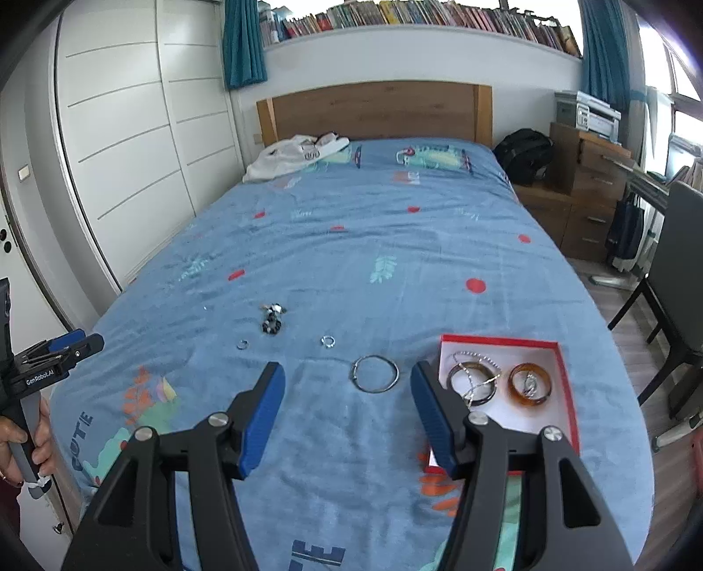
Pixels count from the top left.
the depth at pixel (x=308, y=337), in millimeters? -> 455 mm.
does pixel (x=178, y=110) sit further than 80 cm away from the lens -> Yes.
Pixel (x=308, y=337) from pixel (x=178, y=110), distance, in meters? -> 1.644 m.
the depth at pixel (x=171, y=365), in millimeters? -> 431 mm.
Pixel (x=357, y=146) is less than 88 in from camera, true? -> Yes.
